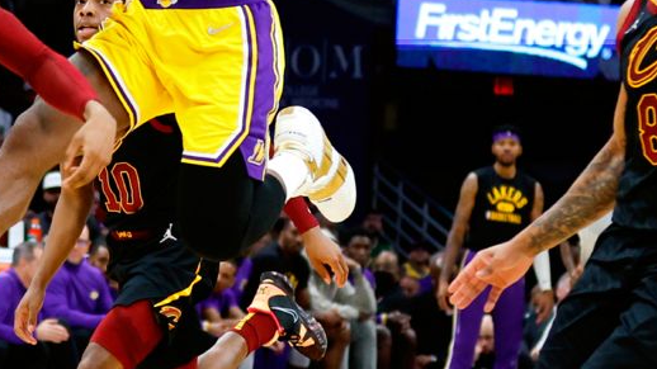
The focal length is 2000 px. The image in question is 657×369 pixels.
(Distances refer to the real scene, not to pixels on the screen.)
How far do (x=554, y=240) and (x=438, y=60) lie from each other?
53.5ft

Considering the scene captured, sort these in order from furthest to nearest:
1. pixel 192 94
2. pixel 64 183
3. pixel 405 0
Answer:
pixel 405 0 → pixel 192 94 → pixel 64 183

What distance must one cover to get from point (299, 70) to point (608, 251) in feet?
54.8

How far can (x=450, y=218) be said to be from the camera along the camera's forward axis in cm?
2194

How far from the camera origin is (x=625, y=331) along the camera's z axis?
523cm

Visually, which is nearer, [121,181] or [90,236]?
[121,181]

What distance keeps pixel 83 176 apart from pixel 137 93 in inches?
49.2

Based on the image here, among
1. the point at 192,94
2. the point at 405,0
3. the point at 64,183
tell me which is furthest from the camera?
the point at 405,0

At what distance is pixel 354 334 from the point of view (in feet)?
49.2

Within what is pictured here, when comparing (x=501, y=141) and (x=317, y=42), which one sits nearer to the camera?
(x=501, y=141)

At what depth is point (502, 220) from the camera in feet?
45.4

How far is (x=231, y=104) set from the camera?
635cm

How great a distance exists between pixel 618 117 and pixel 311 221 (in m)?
1.67

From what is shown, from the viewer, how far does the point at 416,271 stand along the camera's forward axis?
16930mm

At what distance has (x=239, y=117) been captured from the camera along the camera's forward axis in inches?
251

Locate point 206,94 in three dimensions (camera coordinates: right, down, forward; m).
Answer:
(-0.39, -0.28, 6.32)

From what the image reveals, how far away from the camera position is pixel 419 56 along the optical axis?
21.8 m

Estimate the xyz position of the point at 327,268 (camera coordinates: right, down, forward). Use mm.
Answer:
(-3, 285, 6868)

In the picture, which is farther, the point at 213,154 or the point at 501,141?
the point at 501,141

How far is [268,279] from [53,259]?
1271 millimetres

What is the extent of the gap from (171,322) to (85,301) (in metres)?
7.03

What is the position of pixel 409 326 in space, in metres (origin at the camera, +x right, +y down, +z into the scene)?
(0.62, 1.10, 15.61)

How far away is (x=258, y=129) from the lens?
6.46 metres
